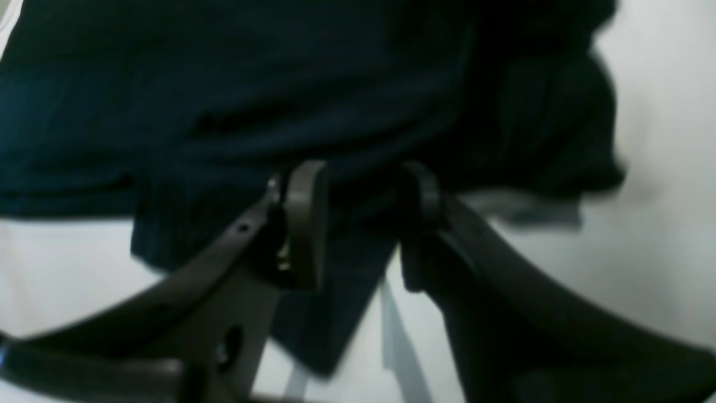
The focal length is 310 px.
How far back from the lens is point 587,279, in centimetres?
16.2

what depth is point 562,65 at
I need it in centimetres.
17.2

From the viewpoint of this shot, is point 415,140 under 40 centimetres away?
Yes

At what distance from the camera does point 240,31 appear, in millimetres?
254

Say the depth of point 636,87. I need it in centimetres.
16.7

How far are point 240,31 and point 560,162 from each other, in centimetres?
25.5

